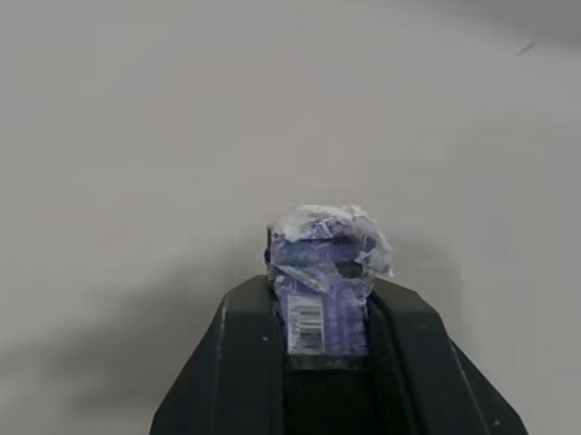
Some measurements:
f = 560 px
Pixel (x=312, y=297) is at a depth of 0.08 m.
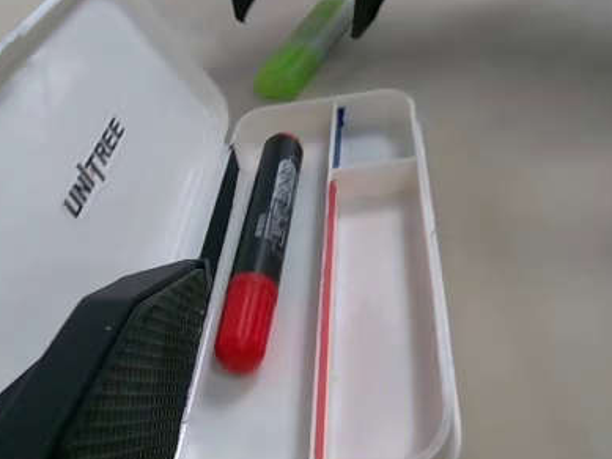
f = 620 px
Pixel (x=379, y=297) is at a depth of 0.20 m.
